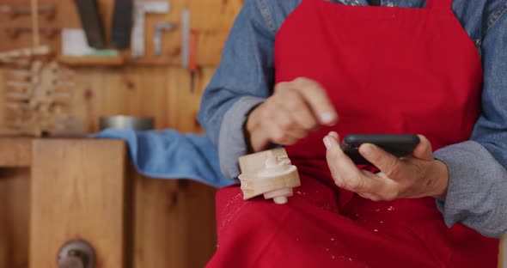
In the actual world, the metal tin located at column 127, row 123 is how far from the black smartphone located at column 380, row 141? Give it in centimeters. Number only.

105

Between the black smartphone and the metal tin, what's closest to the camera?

black smartphone

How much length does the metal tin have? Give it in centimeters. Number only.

14

